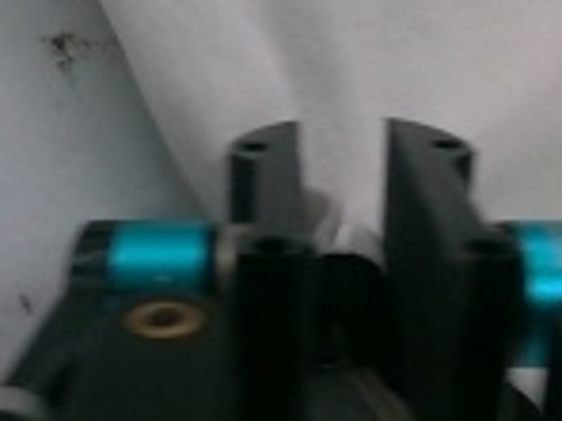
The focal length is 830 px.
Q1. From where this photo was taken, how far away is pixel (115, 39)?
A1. Approx. 13.2 cm.

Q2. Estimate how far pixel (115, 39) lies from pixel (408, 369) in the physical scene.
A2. Approx. 7.4 cm.

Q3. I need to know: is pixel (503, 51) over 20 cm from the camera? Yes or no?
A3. No.

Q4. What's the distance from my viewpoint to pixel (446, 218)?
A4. Approx. 8.1 cm.

